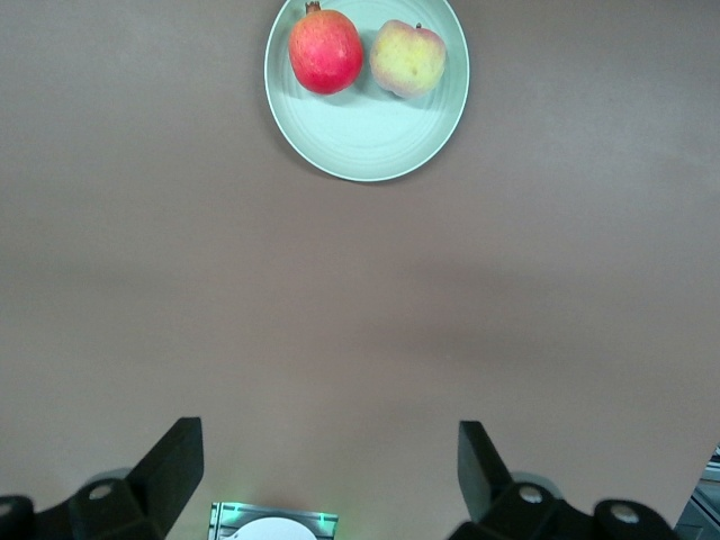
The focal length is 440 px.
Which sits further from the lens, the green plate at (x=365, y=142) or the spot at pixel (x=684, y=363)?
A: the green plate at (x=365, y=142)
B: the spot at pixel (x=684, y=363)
B: the spot at pixel (x=684, y=363)
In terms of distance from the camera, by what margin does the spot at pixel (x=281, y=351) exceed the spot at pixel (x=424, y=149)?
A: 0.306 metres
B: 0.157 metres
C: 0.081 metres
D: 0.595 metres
C: 0.081 metres
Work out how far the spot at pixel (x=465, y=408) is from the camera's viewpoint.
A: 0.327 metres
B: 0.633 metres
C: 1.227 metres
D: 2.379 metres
B: 0.633 metres
